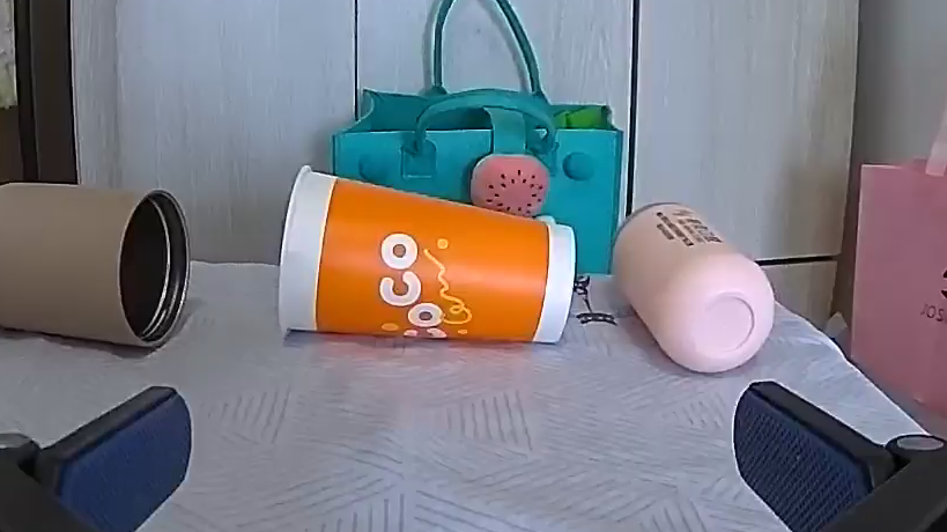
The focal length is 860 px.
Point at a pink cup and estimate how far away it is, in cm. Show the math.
Pixel: (693, 285)
Edges: (647, 330), (732, 245)
Apparent size = √((732 - 647)² + (330 - 245)²) = 120 px
Physical size ≈ 5.7 cm
Distance = focal length · physical size / apparent size = 860 · 5.7 / 120 = 40.9 cm
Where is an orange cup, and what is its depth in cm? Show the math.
Pixel: (427, 261)
Edges: (282, 248), (567, 291)
Apparent size = √((567 - 282)² + (291 - 248)²) = 288 px
Physical size ≈ 13.3 cm
Distance = focal length · physical size / apparent size = 860 · 13.3 / 288 = 39.7 cm
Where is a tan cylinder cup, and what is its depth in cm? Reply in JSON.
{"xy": [74, 248], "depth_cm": 36.6}
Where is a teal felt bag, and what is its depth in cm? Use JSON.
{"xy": [479, 134], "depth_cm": 85.2}
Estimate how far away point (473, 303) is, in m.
0.40
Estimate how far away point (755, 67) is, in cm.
110.7
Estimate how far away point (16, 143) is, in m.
1.17
